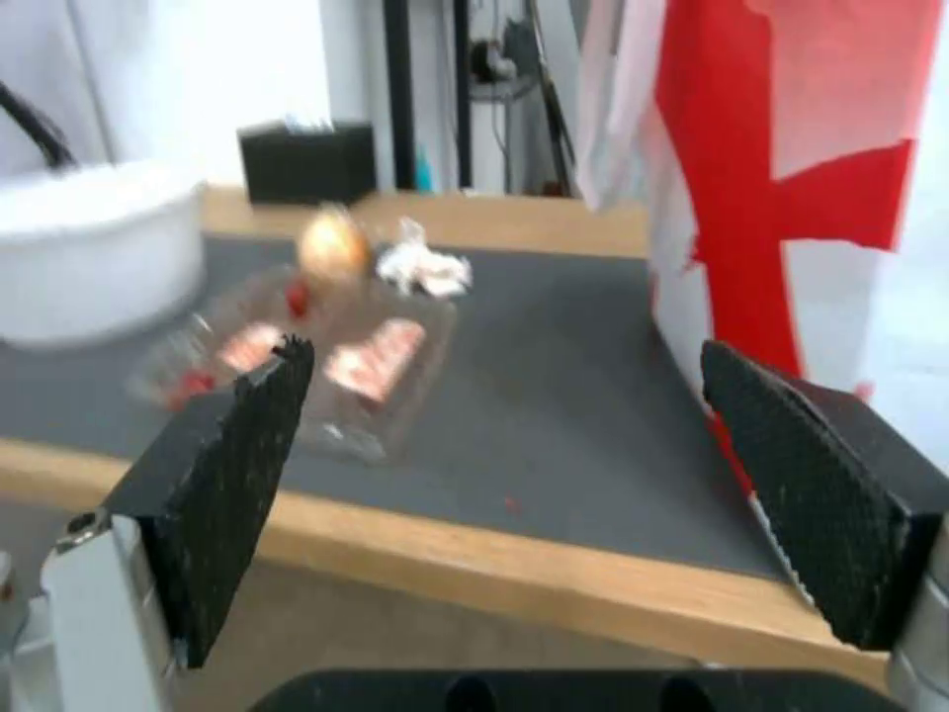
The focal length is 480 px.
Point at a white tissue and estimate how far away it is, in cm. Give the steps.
Pixel: (406, 265)
Opposite edges: (392, 246), (462, 293)
Size in pixels = sqrt((462 - 392)^2 + (293 - 246)^2) = 84 px
True size ≈ 9.3 cm
Depth = focal length * true size / size in pixels = 480 * 9.3 / 84 = 53.1 cm
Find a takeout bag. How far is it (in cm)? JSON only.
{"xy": [786, 122], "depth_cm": 20.5}
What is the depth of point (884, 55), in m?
0.18
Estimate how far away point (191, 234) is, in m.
0.53
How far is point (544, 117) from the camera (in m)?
2.78
